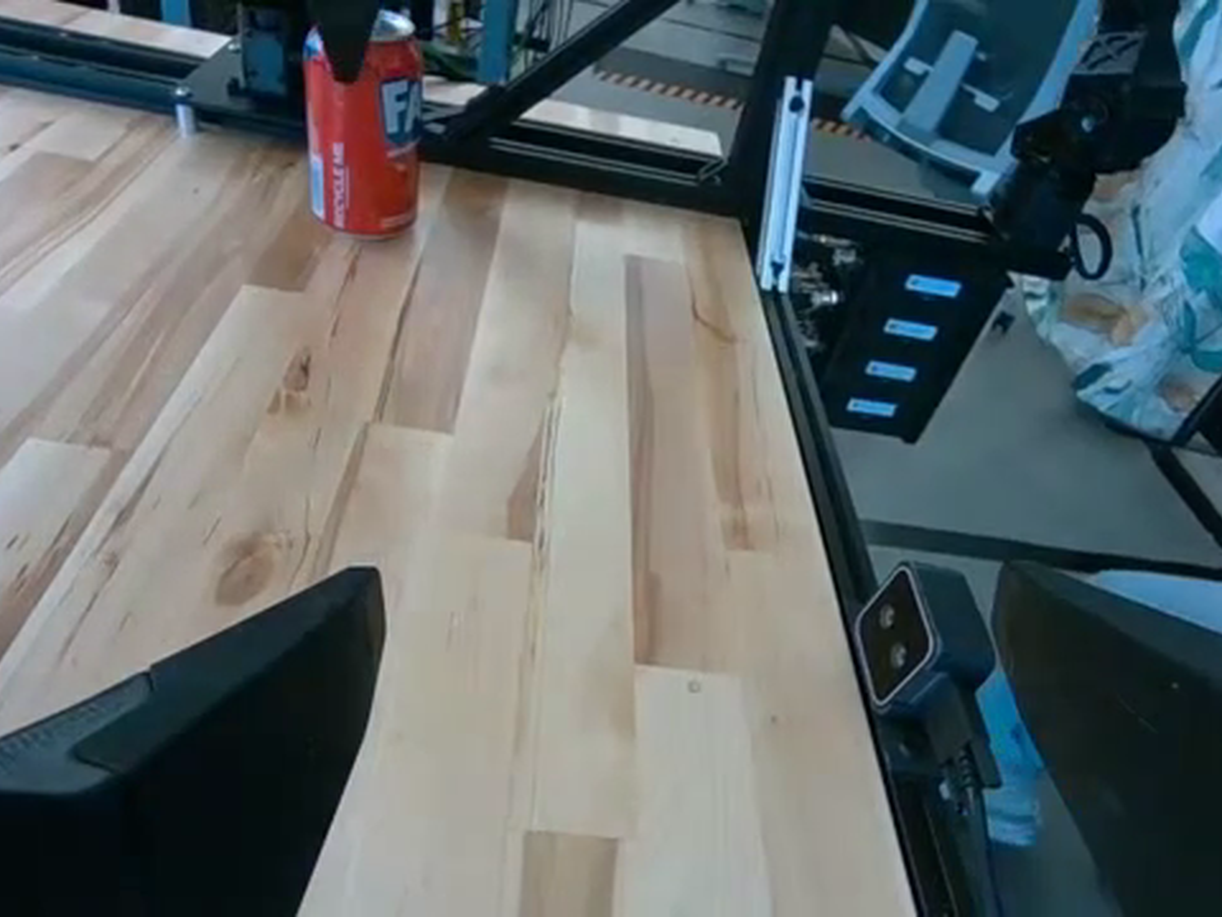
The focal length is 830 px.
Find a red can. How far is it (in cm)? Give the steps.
Position in the image: (367, 110)
Endpoints: (309, 123), (418, 123)
Span in the image = 418 - 309 = 109 px
Actual span ~ 6.3 cm
Distance = focal length * actual span / span in the image = 830 * 6.3 / 109 = 48.0 cm
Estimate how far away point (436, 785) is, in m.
0.277
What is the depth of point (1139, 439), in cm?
228.1
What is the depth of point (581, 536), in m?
0.376
